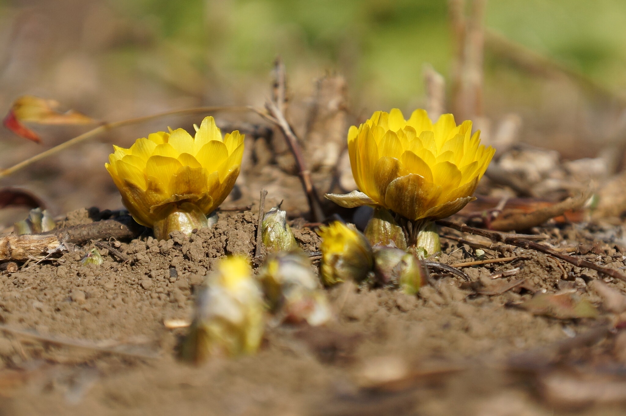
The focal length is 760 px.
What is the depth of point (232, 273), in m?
0.15
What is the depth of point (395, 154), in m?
0.20
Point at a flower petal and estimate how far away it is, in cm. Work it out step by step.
Position in the image: (411, 196)
Edges: (385, 199), (440, 192)
Span in pixels = sqrt((440 - 385)^2 + (199 - 192)^2) = 55 px
Actual span ≈ 1.4 cm
Distance = focal length * actual span / span in pixels = 760 * 1.4 / 55 = 19.3 cm
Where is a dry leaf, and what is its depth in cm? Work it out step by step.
Position in the image: (536, 214)
Edges: (490, 228), (588, 198)
Span in pixels = sqrt((588 - 490)^2 + (228 - 198)^2) = 102 px
Actual span ≈ 3.2 cm
Distance = focal length * actual span / span in pixels = 760 * 3.2 / 102 = 23.8 cm
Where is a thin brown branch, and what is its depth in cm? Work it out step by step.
Position in the image: (292, 140)
Edges: (277, 60), (319, 221)
Span in pixels = sqrt((319 - 277)^2 + (221 - 60)^2) = 166 px
Actual span ≈ 5.6 cm
Distance = focal length * actual span / span in pixels = 760 * 5.6 / 166 = 25.6 cm
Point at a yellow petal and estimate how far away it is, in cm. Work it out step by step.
Position in the image: (369, 166)
Edges: (367, 134), (370, 197)
Span in pixels = sqrt((370 - 367)^2 + (197 - 134)^2) = 63 px
Actual span ≈ 1.7 cm
Distance = focal length * actual span / span in pixels = 760 * 1.7 / 63 = 20.5 cm
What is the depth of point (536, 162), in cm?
30.1
